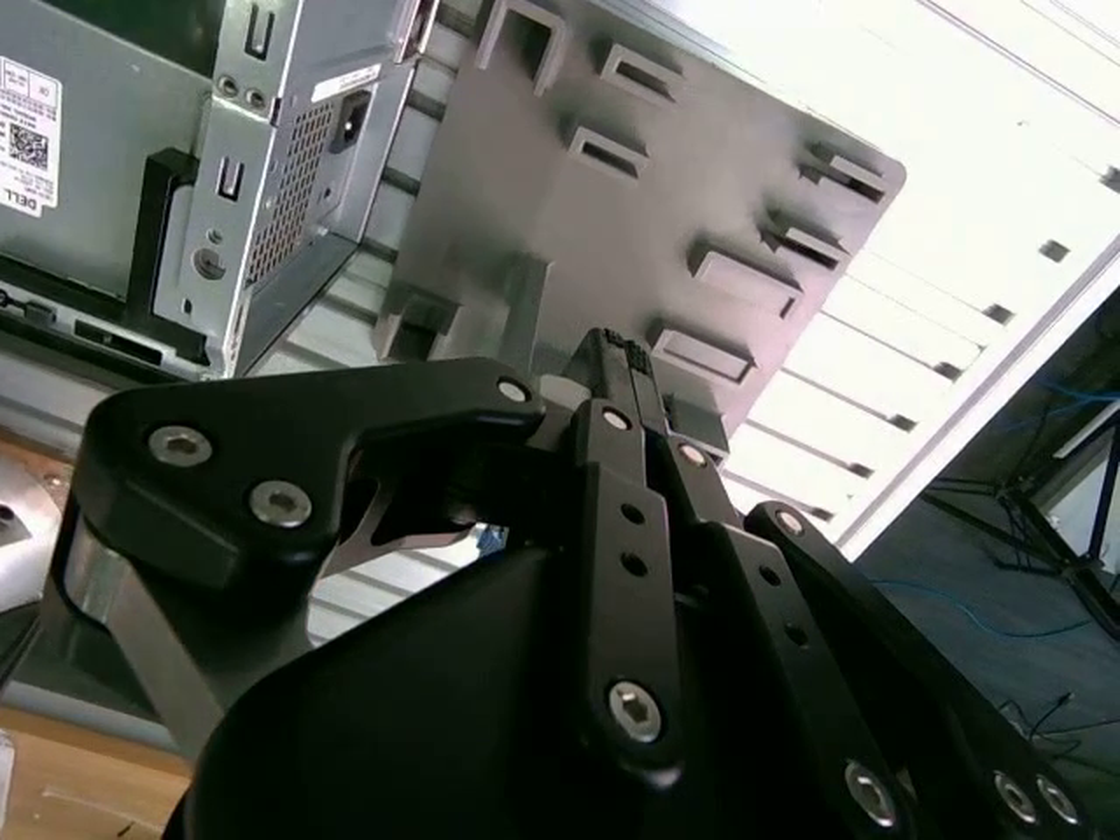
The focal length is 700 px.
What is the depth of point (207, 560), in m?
0.069
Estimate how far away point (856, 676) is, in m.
0.099
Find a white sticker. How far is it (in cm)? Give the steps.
Position in the image: (28, 95)
Edge pixels: (31, 70), (31, 214)
Span in pixels = 214 - 70 = 144 px
Actual span ≈ 4.0 cm
Distance = focal length * actual span / span in pixels = 700 * 4.0 / 144 = 19.4 cm
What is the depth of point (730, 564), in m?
0.095
